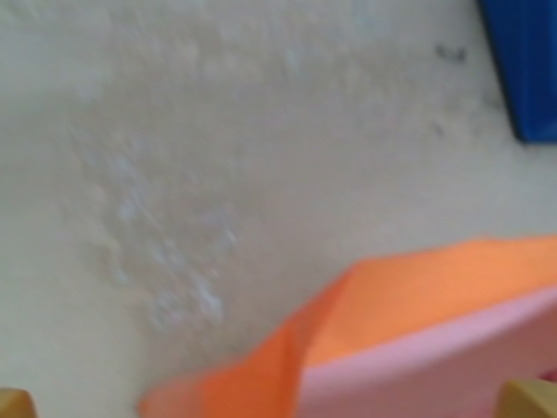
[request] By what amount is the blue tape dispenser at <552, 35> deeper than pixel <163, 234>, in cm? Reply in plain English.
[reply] Depth difference is 7.7 cm.
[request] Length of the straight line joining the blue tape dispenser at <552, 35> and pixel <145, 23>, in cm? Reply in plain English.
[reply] About 29.0 cm.
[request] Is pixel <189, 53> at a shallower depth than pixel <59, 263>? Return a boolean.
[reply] False
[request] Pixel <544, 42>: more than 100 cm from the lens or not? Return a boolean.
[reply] False
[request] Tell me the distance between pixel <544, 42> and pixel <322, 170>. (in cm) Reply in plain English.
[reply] ~19.5 cm
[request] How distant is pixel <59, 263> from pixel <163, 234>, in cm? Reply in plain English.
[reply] That's roughly 6.1 cm.
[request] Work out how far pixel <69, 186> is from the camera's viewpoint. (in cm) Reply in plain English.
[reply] Looks like 32.5 cm.
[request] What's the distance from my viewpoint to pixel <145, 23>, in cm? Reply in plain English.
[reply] Looks like 37.7 cm.
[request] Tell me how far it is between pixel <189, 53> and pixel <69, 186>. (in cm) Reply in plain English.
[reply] ~12.3 cm
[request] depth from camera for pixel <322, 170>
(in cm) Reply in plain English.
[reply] I'd say 38.1 cm.
